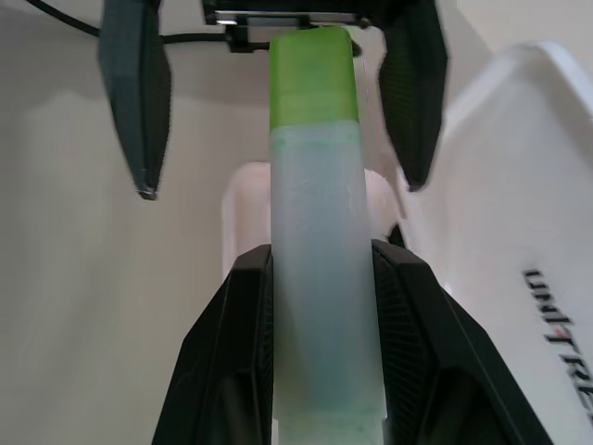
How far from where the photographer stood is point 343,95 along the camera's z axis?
9.7cm

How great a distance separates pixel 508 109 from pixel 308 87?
96 millimetres

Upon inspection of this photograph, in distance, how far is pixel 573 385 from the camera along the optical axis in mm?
124

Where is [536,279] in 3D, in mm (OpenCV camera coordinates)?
(93, 21, 137)

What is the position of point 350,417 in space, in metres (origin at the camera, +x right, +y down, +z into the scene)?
(0.012, 0.040, 0.076)

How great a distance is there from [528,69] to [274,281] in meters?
0.127

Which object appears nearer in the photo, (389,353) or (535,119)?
(389,353)

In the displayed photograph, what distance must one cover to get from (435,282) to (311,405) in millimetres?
36

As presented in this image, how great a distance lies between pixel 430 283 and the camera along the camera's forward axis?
70 mm

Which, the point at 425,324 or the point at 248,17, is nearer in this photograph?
the point at 425,324

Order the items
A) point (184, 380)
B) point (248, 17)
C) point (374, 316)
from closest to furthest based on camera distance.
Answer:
point (184, 380)
point (374, 316)
point (248, 17)

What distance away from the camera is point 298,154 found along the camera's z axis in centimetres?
9.3

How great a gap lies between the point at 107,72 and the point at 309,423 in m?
0.095

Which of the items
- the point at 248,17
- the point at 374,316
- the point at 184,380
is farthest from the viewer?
the point at 248,17

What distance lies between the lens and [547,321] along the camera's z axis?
0.438ft

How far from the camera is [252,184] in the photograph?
0.173 metres

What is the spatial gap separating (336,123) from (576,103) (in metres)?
0.090

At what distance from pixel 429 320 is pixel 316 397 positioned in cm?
3.1

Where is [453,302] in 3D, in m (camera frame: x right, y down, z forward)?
(0.029, 0.015, 0.066)

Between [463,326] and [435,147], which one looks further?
[435,147]

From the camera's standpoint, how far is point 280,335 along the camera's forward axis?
0.265 feet

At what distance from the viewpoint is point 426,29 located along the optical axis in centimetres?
10.5

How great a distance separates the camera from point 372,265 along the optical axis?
0.280 feet
